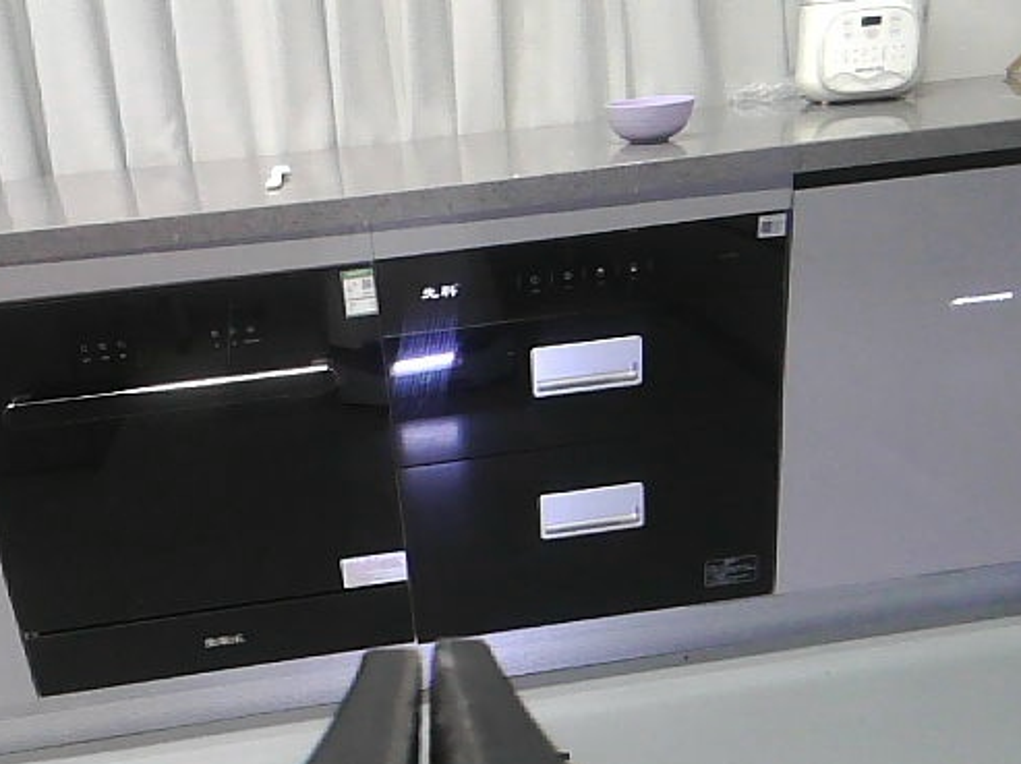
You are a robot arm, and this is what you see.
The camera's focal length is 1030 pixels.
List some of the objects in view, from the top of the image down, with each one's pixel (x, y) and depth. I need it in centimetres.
- white kitchen appliance: [848, 50], 171.0 cm
- purple bowl: [649, 119], 149.4 cm
- small white object: [771, 224], 143.4 cm
- small white object: [359, 292], 140.6 cm
- small white object: [558, 369], 148.3 cm
- black oven: [589, 425], 152.3 cm
- small white object: [614, 508], 158.3 cm
- small white object: [375, 568], 157.2 cm

